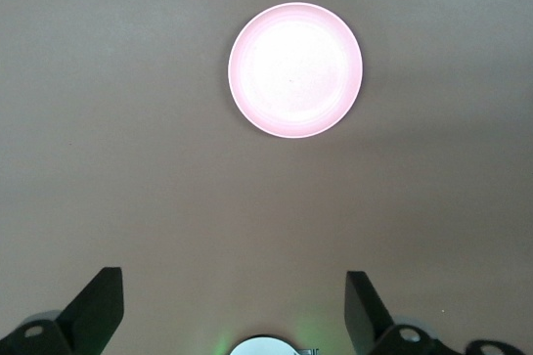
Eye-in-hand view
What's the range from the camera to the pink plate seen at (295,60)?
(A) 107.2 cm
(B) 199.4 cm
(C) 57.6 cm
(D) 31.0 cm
(C)
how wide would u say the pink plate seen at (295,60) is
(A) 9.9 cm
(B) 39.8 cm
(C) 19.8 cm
(C)
